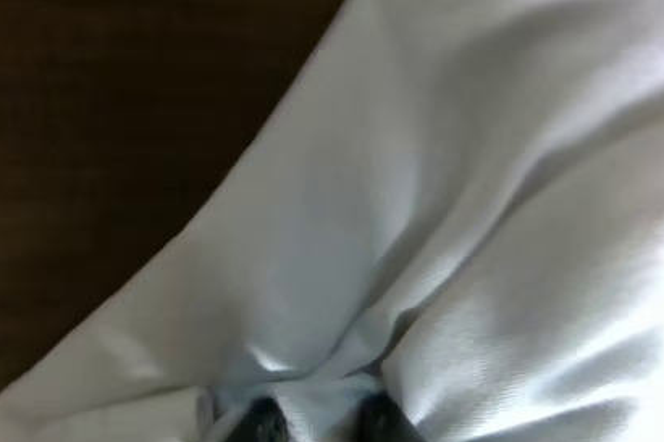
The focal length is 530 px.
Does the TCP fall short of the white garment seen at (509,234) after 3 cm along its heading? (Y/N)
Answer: N
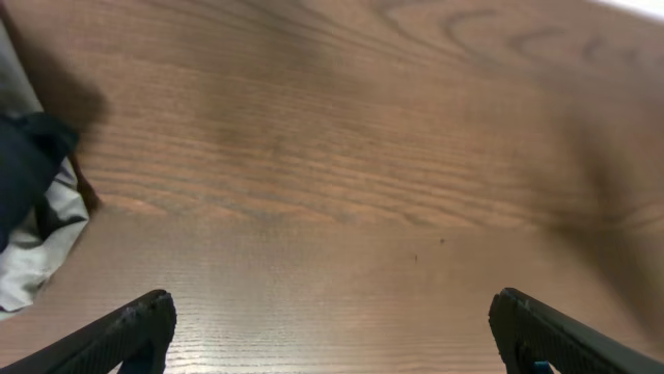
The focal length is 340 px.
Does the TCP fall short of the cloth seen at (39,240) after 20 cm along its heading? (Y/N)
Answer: N
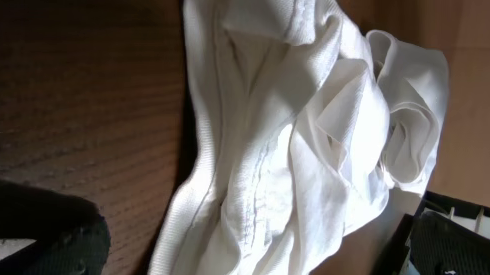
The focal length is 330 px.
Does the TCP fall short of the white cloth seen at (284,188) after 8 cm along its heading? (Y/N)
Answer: N
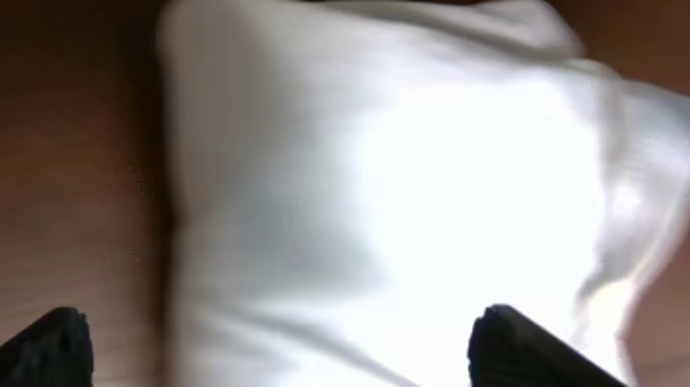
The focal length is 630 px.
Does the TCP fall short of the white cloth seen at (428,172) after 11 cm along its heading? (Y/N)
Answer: N
